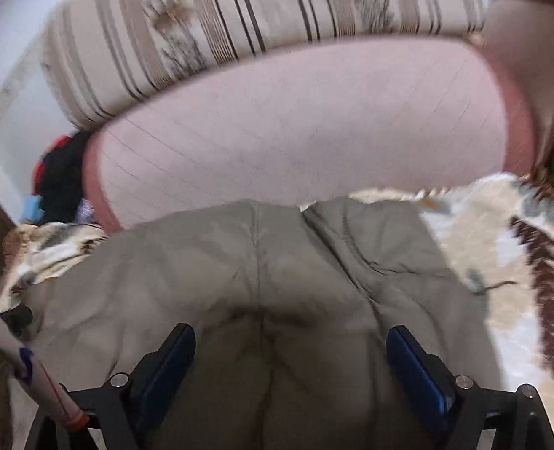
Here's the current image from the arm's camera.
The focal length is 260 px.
true distance the spot at pixel 473,232 to the spot at pixel 322,372 ... 25 centimeters
more remote of the spot at pixel 473,232 and the spot at pixel 510,263 ... the spot at pixel 473,232
depth reading for the spot at pixel 98,168 ... 38 centimeters
range to the spot at pixel 322,372 ... 11 centimeters
Distance (the spot at pixel 126,202, the spot at pixel 510,263) ... 53 centimeters
the spot at pixel 327,175 vs the spot at pixel 262,366 nearer ... the spot at pixel 262,366
